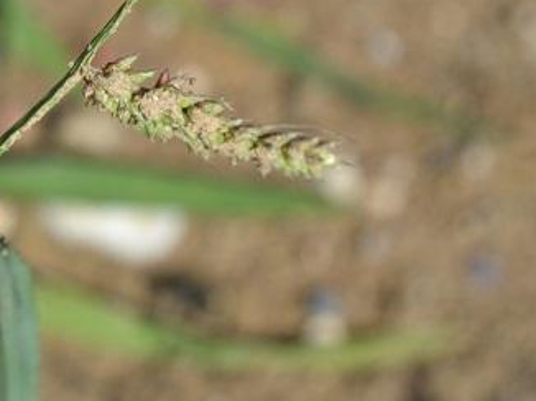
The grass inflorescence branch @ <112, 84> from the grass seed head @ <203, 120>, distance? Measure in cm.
0.7 centimetres
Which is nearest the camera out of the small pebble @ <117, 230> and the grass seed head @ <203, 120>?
the grass seed head
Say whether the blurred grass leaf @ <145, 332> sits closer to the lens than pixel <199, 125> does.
no
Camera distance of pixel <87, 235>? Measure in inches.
12.0 inches
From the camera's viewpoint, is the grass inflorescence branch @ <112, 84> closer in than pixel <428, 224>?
yes
